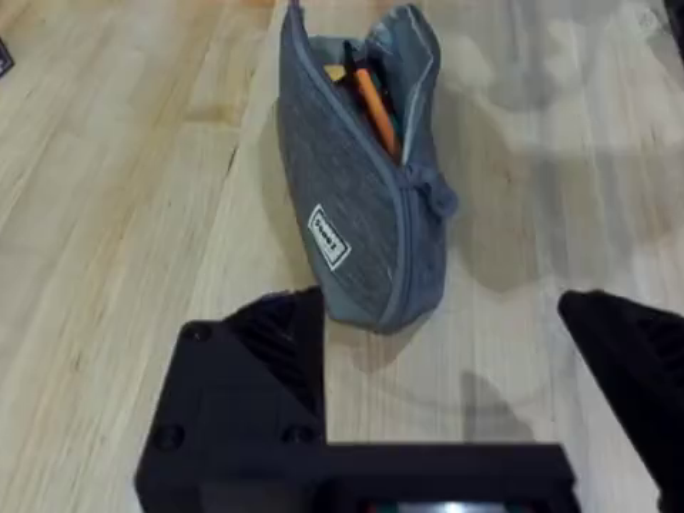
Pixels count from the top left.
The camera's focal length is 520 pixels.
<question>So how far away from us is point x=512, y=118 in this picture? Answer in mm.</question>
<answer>Roughly 435 mm</answer>
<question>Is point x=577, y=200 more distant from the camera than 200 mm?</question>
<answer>Yes</answer>
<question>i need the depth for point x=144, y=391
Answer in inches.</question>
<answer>Roughly 11.7 in</answer>
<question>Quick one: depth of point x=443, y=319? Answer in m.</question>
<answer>Roughly 0.337 m</answer>
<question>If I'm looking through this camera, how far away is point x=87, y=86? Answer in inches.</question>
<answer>Roughly 16.3 in</answer>
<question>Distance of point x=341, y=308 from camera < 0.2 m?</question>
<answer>No</answer>
